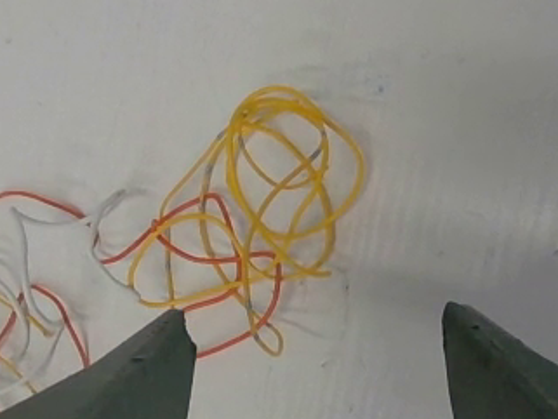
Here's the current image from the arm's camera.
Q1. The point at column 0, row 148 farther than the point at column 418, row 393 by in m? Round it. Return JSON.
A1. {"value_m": 0.11}

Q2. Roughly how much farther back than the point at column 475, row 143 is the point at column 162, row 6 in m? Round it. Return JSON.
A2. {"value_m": 0.07}

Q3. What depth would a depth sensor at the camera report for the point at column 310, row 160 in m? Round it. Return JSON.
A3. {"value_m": 0.24}

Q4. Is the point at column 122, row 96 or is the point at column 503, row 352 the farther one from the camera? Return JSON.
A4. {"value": "point at column 122, row 96"}

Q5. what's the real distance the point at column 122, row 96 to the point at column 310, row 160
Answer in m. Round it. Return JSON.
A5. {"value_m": 0.09}

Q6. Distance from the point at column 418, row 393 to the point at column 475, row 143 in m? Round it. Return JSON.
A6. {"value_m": 0.08}

